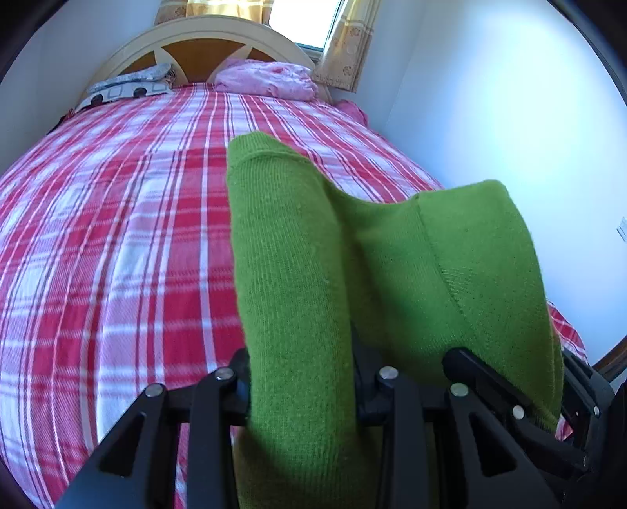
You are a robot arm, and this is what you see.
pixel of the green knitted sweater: [297, 297]
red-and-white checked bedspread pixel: [117, 243]
